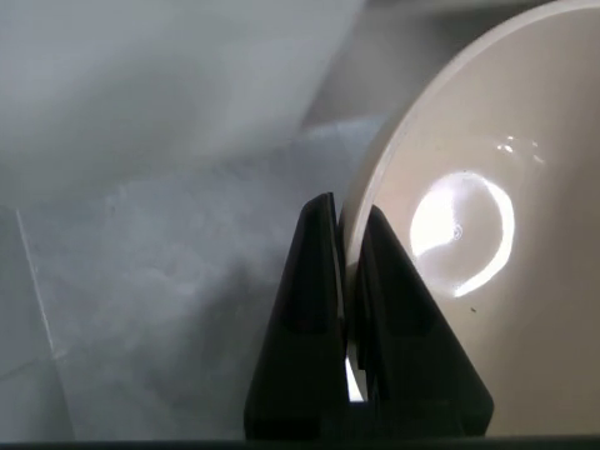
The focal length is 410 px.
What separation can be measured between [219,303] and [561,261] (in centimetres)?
60.8

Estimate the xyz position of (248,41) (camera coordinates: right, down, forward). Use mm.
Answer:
(-37, -132, 295)

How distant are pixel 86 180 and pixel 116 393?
36.2 centimetres

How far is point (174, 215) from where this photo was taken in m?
0.70

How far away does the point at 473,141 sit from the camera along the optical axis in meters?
0.15

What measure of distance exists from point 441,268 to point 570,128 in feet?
0.23

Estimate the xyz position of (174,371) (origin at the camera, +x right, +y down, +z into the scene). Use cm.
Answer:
(-21.0, 24.6, 68.3)

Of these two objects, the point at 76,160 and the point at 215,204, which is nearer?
the point at 76,160

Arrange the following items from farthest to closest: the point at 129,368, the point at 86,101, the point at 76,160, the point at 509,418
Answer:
the point at 129,368, the point at 76,160, the point at 86,101, the point at 509,418

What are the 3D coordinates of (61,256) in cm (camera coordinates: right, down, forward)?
(-38.5, 5.2, 66.5)

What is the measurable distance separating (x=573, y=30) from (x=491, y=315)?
10.8cm

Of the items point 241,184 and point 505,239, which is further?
point 241,184

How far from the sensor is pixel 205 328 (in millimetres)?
698

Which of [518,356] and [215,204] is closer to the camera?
[518,356]

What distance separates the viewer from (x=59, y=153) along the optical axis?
15.86 inches

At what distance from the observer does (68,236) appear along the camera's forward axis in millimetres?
669

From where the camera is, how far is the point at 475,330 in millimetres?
164

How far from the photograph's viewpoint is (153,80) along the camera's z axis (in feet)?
1.02

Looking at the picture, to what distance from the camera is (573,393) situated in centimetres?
14.2

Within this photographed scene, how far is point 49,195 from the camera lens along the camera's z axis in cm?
53.9

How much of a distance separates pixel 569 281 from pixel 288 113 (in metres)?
0.39

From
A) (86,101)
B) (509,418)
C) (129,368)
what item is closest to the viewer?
(509,418)

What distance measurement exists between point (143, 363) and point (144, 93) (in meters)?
0.50
